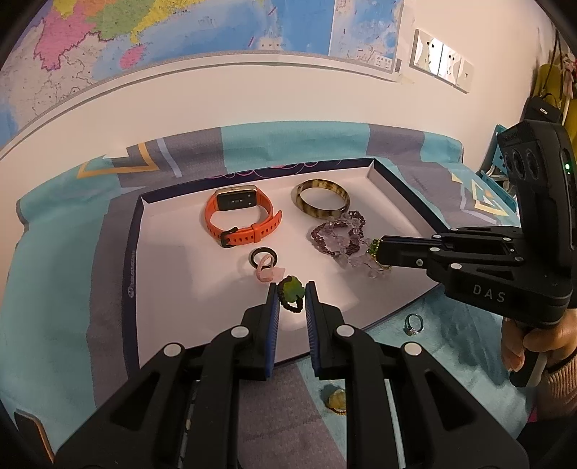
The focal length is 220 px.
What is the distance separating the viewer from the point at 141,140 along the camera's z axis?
0.246 m

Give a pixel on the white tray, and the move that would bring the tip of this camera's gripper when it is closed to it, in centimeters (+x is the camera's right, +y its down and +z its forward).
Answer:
(172, 260), offset (-10.4, -1.0, 4.5)

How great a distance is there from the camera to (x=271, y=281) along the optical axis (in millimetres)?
173

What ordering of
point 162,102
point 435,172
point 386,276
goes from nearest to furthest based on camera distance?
1. point 386,276
2. point 162,102
3. point 435,172

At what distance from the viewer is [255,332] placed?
8.1 cm

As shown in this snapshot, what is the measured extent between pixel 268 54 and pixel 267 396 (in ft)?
1.203

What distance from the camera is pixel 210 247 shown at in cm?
19.0

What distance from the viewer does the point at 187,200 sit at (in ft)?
0.709

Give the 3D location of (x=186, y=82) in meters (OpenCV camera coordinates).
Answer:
(-0.137, -0.198, 0.219)

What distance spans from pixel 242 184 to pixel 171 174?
0.137m

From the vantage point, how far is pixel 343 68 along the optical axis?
10.68 inches

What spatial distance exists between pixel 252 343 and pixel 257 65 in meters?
0.315

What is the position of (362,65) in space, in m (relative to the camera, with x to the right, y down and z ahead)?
(0.117, -0.273, 0.273)

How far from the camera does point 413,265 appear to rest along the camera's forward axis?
13.8 centimetres

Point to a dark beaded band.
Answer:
(291, 288)

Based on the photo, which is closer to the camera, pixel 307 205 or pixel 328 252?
pixel 328 252

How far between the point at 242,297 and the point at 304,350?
6.2cm

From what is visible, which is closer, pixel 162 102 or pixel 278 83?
pixel 162 102

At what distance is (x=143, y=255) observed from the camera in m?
0.168
